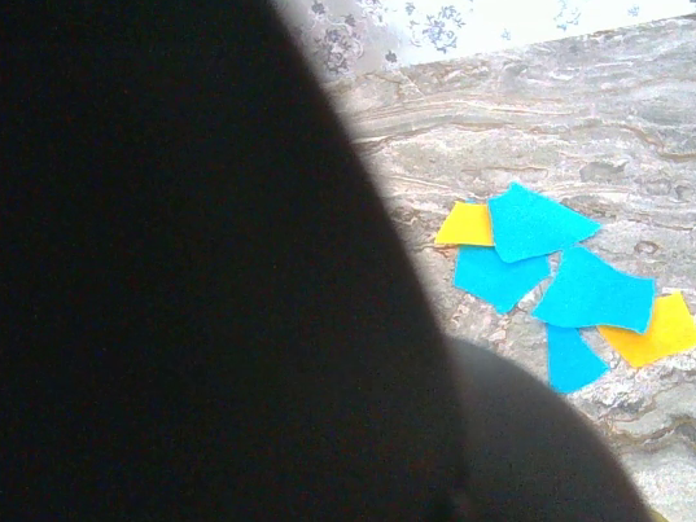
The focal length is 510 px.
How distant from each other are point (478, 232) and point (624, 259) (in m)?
0.100

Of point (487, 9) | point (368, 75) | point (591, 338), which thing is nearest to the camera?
point (591, 338)

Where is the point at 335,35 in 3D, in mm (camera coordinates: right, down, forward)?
(-13, -228, 518)

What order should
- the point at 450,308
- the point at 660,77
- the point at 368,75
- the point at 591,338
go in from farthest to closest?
the point at 368,75 → the point at 660,77 → the point at 450,308 → the point at 591,338

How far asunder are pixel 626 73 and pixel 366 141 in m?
0.238

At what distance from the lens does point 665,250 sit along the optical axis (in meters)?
0.323

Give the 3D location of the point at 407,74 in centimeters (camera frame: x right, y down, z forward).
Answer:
(6.2, -19.3, 52.6)

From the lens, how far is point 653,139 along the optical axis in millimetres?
382

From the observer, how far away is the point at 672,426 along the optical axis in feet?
0.855

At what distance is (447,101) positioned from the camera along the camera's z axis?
1.579 ft

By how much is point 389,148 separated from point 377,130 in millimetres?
31

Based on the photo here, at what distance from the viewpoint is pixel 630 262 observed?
325mm

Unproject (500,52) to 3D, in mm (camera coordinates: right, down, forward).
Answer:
(154, -209, 504)

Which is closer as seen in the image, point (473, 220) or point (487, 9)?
point (473, 220)

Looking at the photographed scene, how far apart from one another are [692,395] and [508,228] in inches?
6.22

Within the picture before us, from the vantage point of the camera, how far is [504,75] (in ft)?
1.574

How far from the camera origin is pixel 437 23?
1.627ft

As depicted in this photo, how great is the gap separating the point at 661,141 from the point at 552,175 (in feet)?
0.283

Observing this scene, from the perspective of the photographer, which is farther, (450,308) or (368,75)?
(368,75)

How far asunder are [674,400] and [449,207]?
20.5 centimetres

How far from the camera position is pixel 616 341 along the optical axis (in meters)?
0.296

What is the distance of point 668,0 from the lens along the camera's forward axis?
0.453m

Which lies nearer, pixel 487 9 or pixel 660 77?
pixel 660 77
